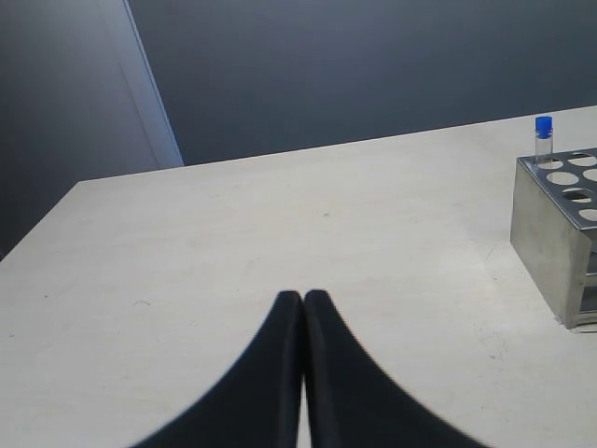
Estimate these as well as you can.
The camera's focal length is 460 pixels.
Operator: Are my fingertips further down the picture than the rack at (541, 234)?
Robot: Yes.
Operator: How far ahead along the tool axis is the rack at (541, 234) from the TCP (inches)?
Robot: Looks like 9.2 inches.
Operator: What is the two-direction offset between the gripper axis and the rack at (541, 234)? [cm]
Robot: You'd move 19.2 centimeters to the right and 8.0 centimeters down.
